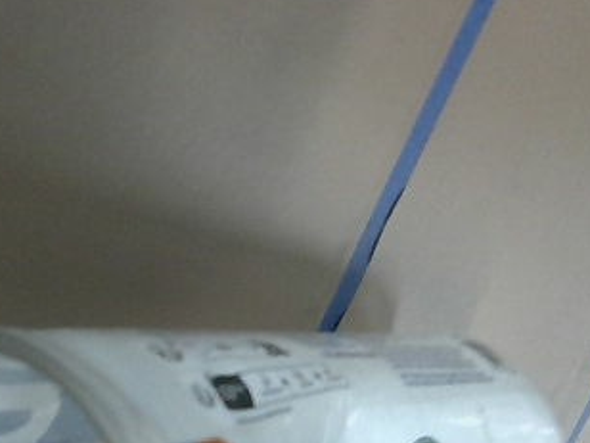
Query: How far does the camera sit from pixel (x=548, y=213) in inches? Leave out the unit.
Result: 14
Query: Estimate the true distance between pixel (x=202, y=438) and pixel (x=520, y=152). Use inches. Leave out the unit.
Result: 8
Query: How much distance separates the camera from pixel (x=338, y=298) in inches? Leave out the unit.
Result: 11
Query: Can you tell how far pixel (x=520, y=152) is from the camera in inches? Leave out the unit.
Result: 12
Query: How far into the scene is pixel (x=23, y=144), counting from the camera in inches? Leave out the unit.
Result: 7
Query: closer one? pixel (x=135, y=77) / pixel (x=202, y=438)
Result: pixel (x=202, y=438)
